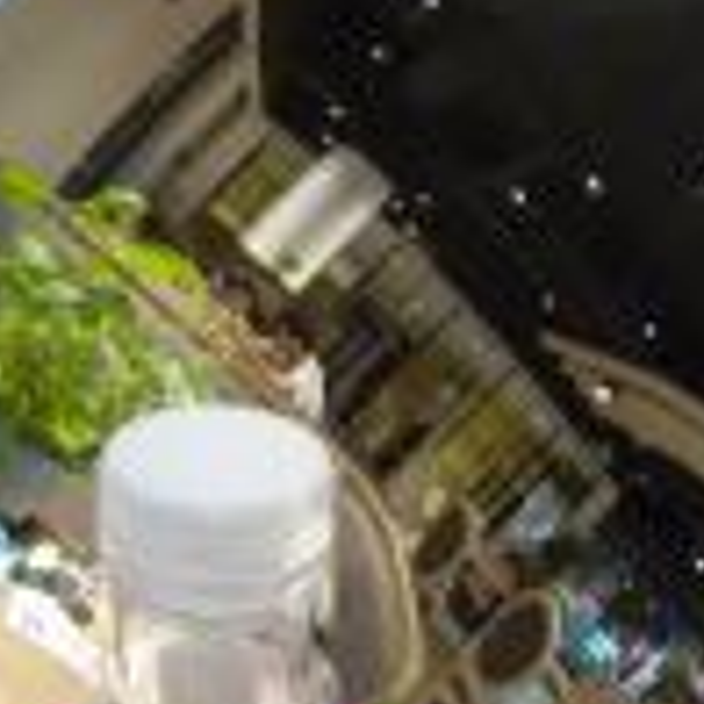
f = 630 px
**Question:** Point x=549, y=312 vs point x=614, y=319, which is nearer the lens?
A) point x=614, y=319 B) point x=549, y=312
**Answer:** A

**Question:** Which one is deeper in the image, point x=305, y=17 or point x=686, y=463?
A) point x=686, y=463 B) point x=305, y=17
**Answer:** A

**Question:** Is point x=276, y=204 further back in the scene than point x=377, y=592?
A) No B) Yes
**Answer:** B

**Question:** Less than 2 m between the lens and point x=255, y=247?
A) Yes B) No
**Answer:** B

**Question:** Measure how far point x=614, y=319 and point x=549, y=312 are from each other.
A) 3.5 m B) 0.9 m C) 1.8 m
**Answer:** B

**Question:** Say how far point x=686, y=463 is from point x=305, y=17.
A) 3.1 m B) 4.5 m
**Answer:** B

